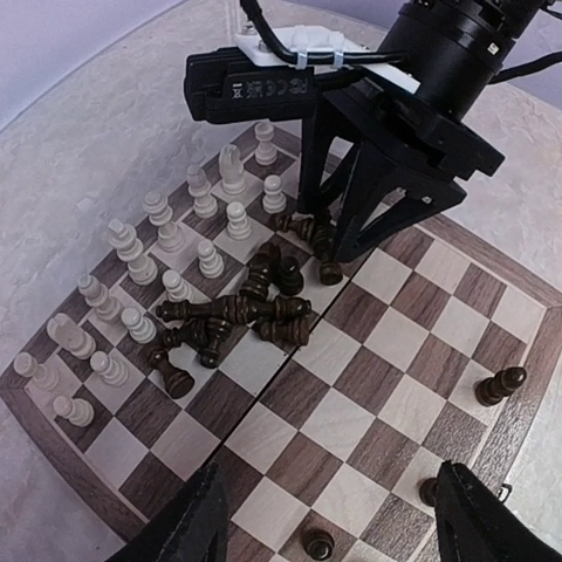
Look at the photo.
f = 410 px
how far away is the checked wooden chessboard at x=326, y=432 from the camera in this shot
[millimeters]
Around 212 mm.

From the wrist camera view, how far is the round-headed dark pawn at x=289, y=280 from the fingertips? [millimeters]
Around 155 mm.

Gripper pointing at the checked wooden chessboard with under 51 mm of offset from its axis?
No.

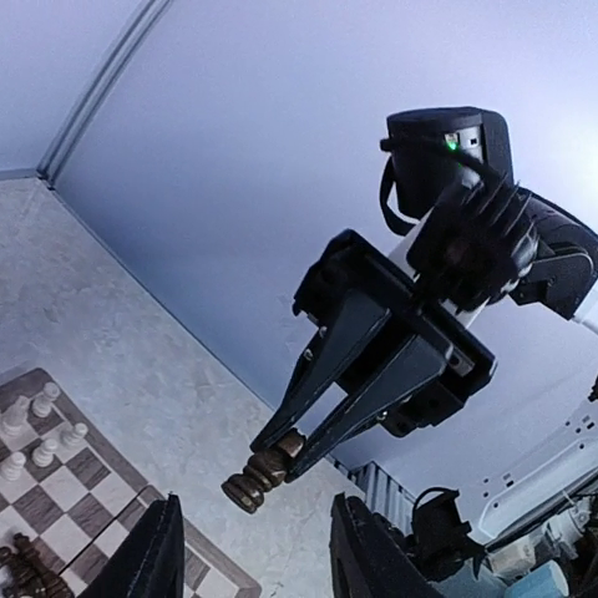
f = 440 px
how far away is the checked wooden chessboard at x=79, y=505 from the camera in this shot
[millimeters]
Around 294 mm.

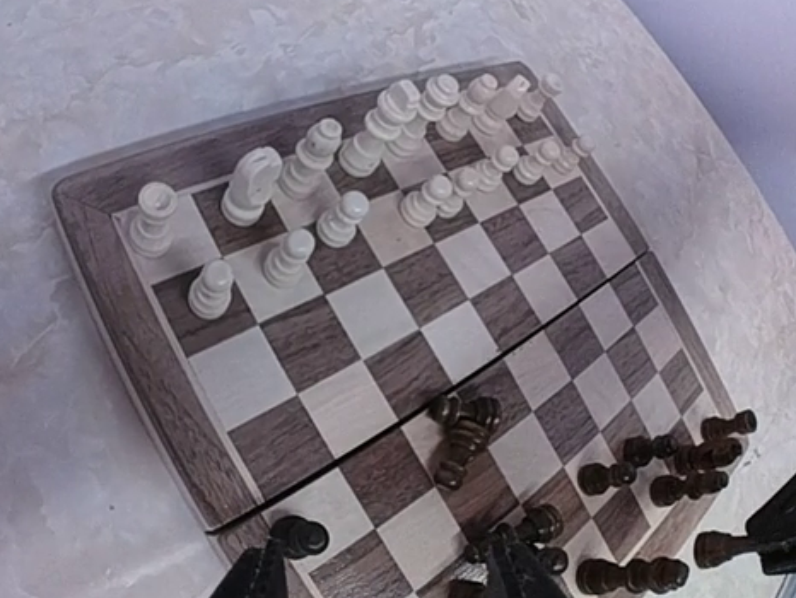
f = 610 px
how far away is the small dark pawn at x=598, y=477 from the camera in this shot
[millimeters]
Around 251 mm.

